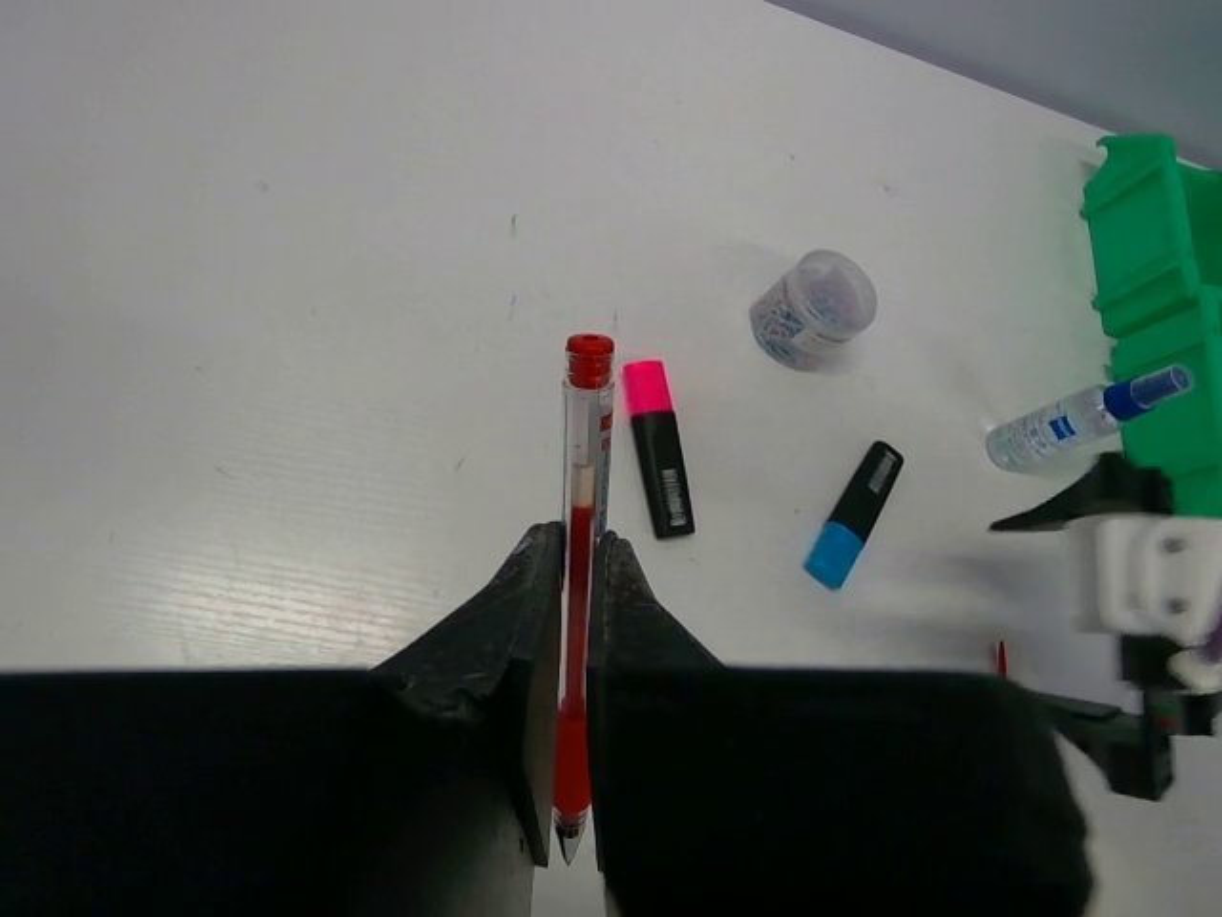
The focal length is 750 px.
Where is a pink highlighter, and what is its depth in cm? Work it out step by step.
Pixel: (652, 409)
Endpoints: (641, 362), (676, 534)
Span in pixels = √((676 - 641)² + (534 - 362)²) = 176 px
Real span ≈ 10.2 cm
Depth = focal length × real span / span in pixels = 750 × 10.2 / 176 = 43.5 cm
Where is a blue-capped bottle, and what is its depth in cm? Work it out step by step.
Pixel: (1075, 421)
Endpoints: (990, 458), (1188, 373)
Span in pixels = √((1188 - 990)² + (458 - 373)²) = 215 px
Real span ≈ 12.8 cm
Depth = focal length × real span / span in pixels = 750 × 12.8 / 215 = 44.7 cm
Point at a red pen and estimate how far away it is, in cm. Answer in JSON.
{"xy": [587, 381], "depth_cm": 12.3}
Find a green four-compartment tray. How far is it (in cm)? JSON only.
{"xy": [1152, 211], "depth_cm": 56.5}
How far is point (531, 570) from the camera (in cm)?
11.7
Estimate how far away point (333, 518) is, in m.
0.378
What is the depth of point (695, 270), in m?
0.491
